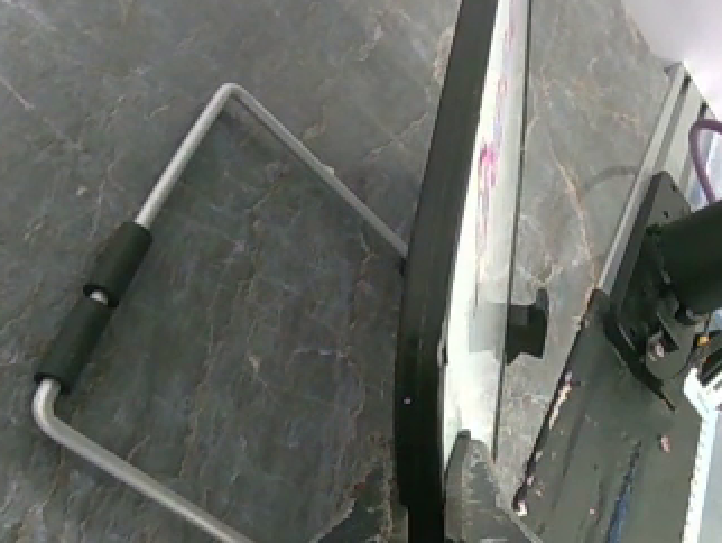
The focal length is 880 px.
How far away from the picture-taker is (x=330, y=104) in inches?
14.83

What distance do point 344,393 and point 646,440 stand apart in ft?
0.72

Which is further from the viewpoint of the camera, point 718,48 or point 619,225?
point 718,48

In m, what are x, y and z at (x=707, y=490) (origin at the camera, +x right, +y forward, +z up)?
(0.204, 0.492, -0.128)

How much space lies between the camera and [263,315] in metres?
0.30

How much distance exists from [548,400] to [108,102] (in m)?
0.24

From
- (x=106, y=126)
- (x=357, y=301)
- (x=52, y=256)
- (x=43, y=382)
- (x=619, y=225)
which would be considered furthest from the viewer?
(x=619, y=225)

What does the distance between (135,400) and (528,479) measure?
0.19 m

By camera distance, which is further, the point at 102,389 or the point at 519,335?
the point at 519,335

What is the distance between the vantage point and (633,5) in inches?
29.81

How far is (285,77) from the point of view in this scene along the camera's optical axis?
0.36m

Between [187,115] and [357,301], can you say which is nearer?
[187,115]

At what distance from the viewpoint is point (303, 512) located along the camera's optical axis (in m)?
0.28

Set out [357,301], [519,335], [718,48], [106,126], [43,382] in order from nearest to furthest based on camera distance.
[43,382]
[106,126]
[357,301]
[519,335]
[718,48]

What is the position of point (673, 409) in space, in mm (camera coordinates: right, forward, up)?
(182, 492, -80)

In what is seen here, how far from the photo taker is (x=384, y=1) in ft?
1.46

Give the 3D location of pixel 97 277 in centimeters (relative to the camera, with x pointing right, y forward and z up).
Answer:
(-7.4, 25.5, -0.2)

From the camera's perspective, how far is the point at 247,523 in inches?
10.30

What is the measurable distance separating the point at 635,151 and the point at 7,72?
463 millimetres

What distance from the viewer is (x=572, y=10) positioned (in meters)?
0.64

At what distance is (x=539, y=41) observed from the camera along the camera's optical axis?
1.860 ft

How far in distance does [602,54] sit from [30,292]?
0.51m

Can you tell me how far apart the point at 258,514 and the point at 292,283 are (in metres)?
0.09
